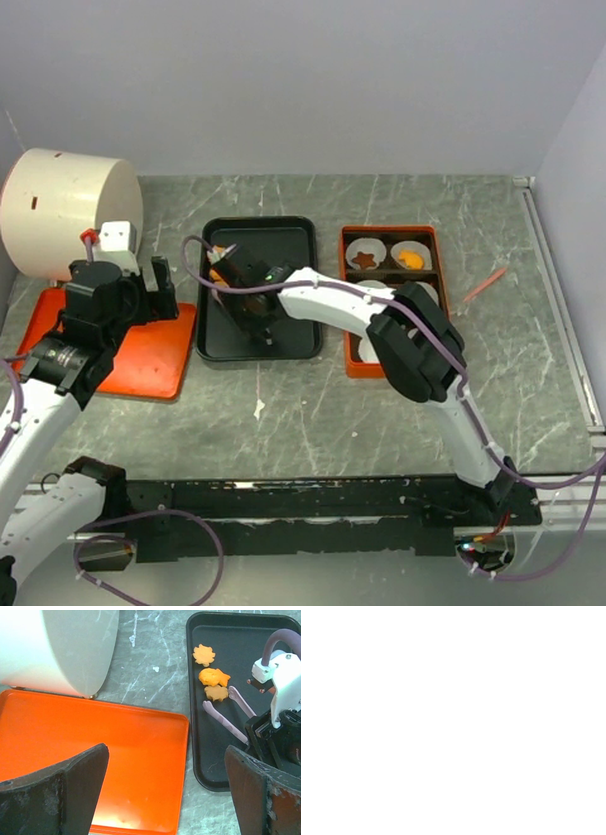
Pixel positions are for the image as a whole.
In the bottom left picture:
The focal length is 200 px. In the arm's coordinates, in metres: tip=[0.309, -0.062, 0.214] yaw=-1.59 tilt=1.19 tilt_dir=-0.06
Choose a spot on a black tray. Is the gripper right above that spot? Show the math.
Black tray: at (201, 755)
Where the gripper would land: (157, 769)
Gap right in the image ≈ 0.076 m
Gap up in the image ≈ 0.024 m
Image right, in the arm's axes = (cos(yaw), sin(yaw)) = (cos(-1.59), sin(-1.59)) = (-0.019, -1.000)
Image up, in the arm's axes = (-sin(yaw), cos(yaw)) = (1.000, -0.019)
Move = gap right · image right + gap up · image up = 0.076 · (-0.019, -1.000) + 0.024 · (1.000, -0.019) = (0.023, -0.076) m
Goal = tip + move = (0.309, -0.062) + (0.023, -0.076) = (0.332, -0.138) m
Length of the move = √(0.023² + (-0.076)²) = 0.079 m
Lined up (within 0.02 m)? 0.079 ≥ 0.02, so no
